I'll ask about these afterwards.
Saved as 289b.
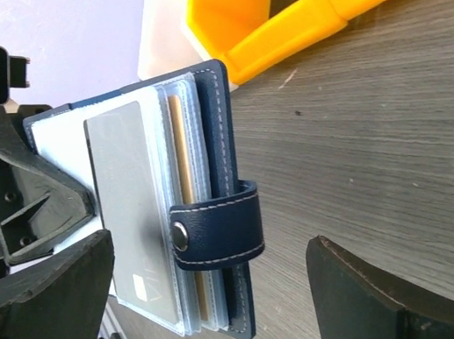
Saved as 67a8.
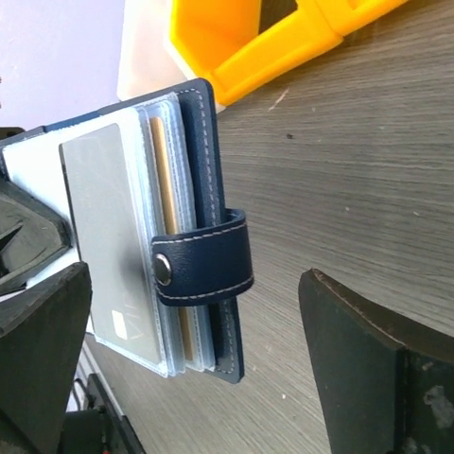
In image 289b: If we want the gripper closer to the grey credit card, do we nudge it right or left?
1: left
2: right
1
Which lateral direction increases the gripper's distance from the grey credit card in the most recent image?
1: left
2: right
2
